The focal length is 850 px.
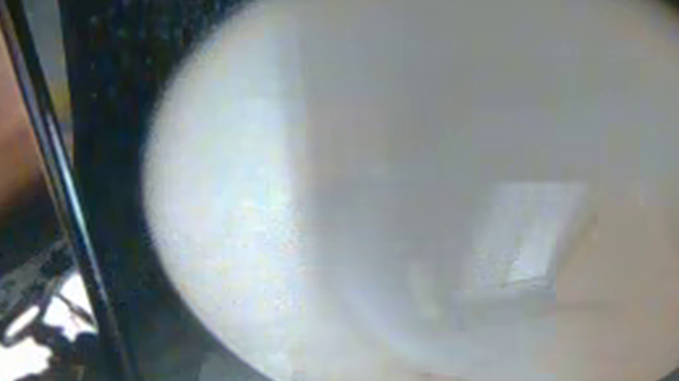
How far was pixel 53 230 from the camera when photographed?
0.465 m

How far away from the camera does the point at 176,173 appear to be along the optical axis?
0.077 m

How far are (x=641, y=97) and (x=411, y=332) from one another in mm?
32

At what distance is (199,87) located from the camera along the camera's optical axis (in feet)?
0.234

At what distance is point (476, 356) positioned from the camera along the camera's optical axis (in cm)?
8.4

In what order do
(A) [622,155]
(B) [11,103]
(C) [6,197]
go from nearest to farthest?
(A) [622,155], (B) [11,103], (C) [6,197]

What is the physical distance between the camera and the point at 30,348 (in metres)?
0.499

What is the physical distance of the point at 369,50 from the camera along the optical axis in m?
0.067

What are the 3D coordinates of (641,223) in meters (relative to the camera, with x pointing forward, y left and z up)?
(0.072, -0.026, -0.003)

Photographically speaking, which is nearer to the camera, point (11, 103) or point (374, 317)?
point (374, 317)

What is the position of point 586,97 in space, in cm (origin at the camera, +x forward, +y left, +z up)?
(6.6, -2.0, 0.7)

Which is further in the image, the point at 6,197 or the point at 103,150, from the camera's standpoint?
the point at 6,197

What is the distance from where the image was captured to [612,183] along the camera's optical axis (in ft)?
0.230

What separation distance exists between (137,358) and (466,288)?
0.035m

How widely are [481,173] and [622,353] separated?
0.082 ft

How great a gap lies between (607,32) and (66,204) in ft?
0.164

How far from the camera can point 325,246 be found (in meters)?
0.079

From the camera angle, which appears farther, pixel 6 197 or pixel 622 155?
pixel 6 197

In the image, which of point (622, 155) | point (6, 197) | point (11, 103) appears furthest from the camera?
point (6, 197)

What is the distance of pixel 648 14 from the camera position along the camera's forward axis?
0.061 metres

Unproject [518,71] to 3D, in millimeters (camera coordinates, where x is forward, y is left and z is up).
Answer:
(66, -14, 9)
